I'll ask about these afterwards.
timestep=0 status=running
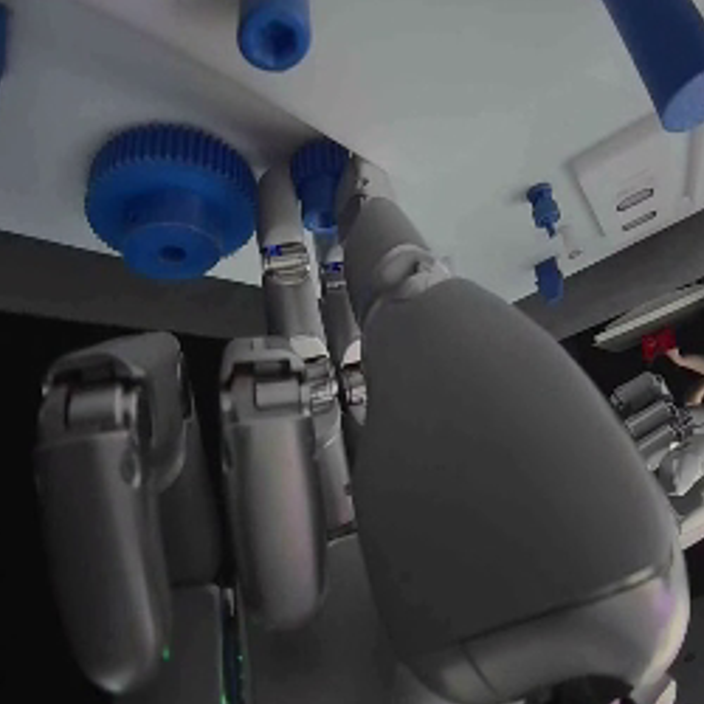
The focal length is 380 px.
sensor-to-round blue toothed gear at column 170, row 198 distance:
4.3 inches
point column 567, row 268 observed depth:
10.8 inches
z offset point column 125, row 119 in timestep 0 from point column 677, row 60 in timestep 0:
2.2 inches
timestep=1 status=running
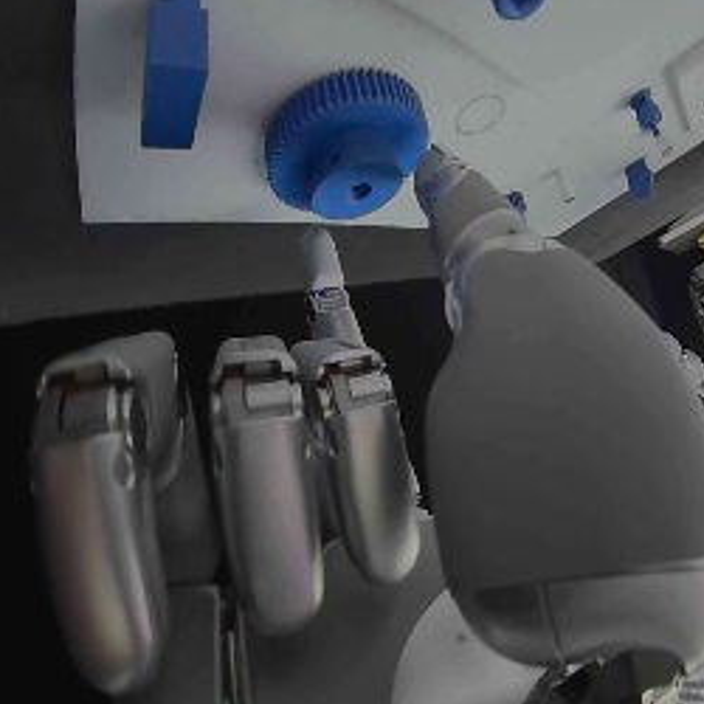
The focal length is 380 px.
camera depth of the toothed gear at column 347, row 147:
4.4 inches
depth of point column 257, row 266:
8.7 inches
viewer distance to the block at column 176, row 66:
2.4 inches
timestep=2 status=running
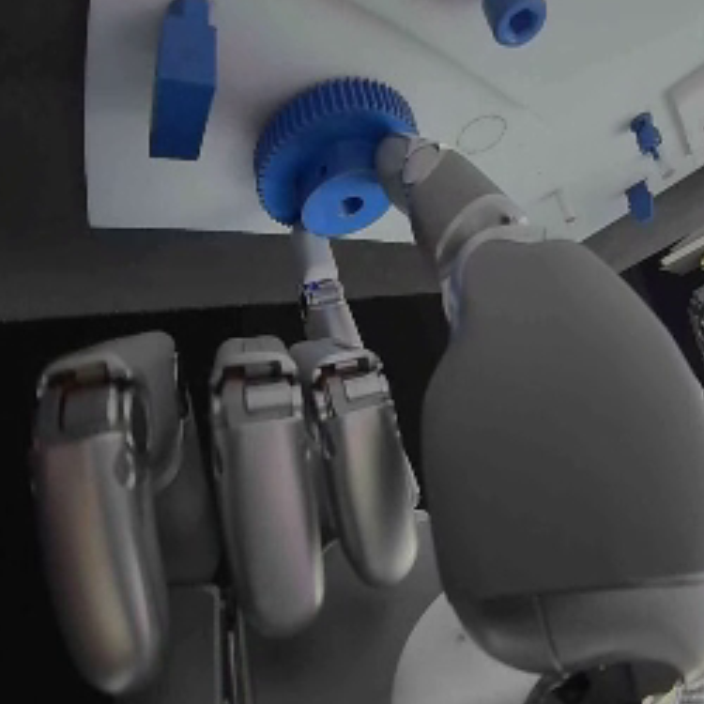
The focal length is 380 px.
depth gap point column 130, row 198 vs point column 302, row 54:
1.4 inches
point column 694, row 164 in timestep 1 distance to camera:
10.5 inches
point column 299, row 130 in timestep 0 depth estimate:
4.5 inches
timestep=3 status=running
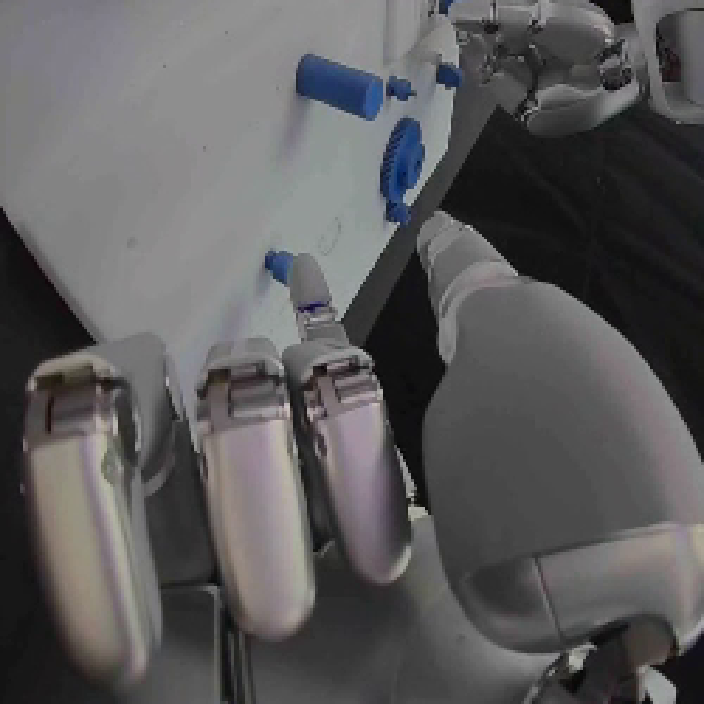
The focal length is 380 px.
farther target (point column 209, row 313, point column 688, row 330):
point column 688, row 330
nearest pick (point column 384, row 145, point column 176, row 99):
point column 176, row 99
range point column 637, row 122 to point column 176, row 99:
70.3 inches
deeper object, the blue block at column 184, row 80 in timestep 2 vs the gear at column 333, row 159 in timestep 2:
the gear
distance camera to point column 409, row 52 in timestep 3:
9.7 inches
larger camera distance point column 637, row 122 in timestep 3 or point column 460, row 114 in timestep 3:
point column 637, row 122 in timestep 3
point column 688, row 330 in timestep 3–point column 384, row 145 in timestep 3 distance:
39.3 inches
